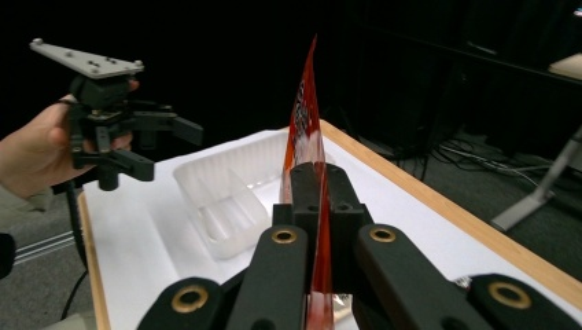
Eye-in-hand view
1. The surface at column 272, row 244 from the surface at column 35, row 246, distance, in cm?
~162.6 centimeters
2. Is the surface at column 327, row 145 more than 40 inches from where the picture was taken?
no
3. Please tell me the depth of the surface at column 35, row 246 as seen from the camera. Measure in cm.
~124.6 centimeters
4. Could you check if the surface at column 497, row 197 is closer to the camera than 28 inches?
no
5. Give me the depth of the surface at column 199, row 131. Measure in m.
~0.365 meters
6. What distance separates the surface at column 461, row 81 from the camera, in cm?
~158.0 centimeters
